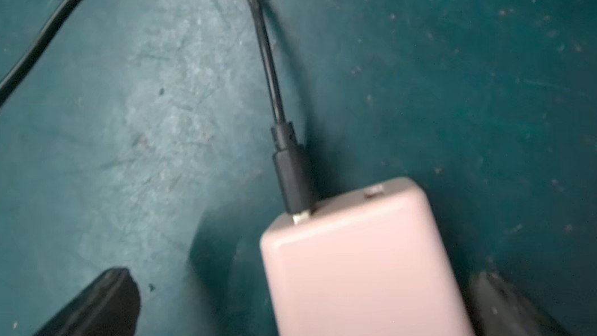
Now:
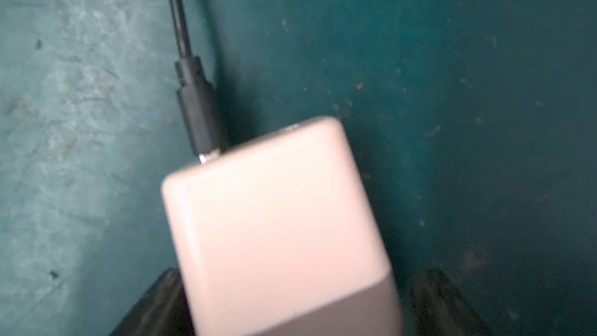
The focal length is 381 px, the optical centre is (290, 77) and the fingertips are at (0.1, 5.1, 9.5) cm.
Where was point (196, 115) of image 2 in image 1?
[289, 179]
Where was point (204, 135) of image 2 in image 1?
[296, 198]
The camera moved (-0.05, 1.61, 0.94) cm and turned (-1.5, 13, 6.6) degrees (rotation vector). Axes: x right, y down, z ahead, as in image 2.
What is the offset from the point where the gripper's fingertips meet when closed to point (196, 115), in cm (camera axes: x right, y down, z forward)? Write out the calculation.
Same point in image 1: (289, 179)
Lens distortion: small, but non-square pixels can throw off triangulation
Depth ≈ 8.8 cm
Right of the camera = (x - centre x) × depth / focal length = (196 - 290) × 8.8 / 381 = -2.2 cm
Down from the camera = (y - centre y) × depth / focal length = (115 - 77) × 8.8 / 381 = 0.9 cm
Offset = (right, down, depth) - fingertips = (-2.2, 0.9, 8.8) - (0.1, 5.1, 9.5) = (-2.3, -4.2, -0.7) cm
If I closed now, would that point be between the fingertips? no
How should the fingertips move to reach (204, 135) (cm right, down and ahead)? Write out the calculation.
Same point in image 1: (296, 198)
Lens distortion: small, but non-square pixels can throw off triangulation
Depth ≈ 8.7 cm
Right of the camera = (x - centre x) × depth / focal length = (204 - 290) × 8.7 / 381 = -2.0 cm
Down from the camera = (y - centre y) × depth / focal length = (135 - 77) × 8.7 / 381 = 1.3 cm
Offset = (right, down, depth) - fingertips = (-2.0, 1.3, 8.7) - (0.1, 5.1, 9.5) = (-2.1, -3.8, -0.8) cm
If I closed now, would that point be between the fingertips? no
